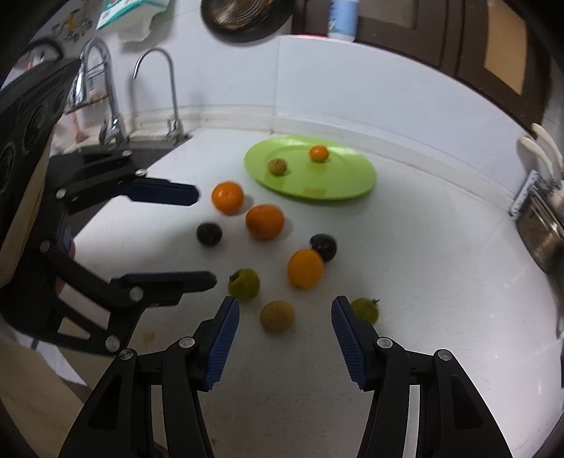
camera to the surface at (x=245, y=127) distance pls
467mm, roughly.
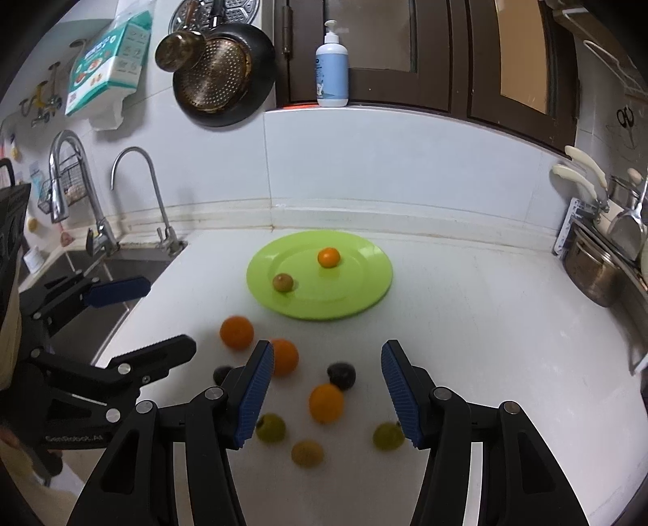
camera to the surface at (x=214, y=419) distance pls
62mm, roughly.
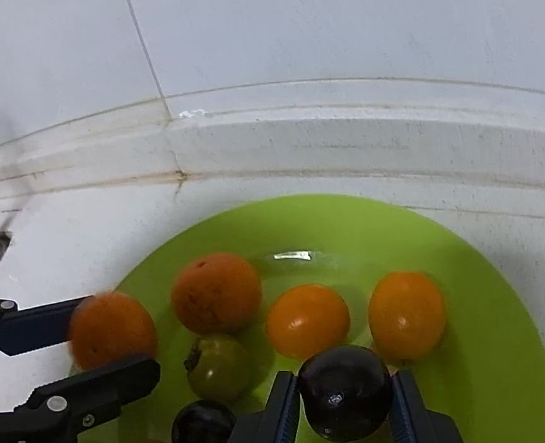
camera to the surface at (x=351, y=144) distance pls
231mm, roughly.
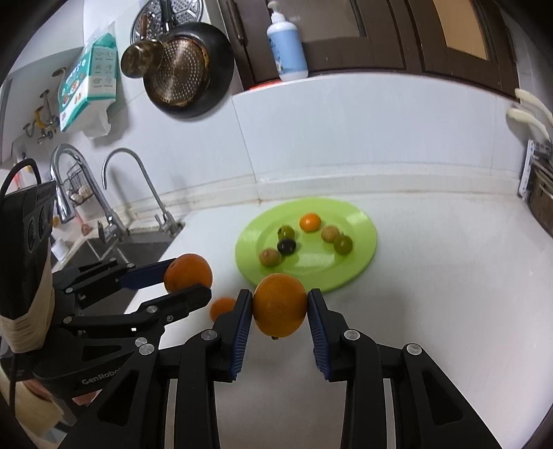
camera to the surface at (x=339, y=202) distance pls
366mm, roughly.
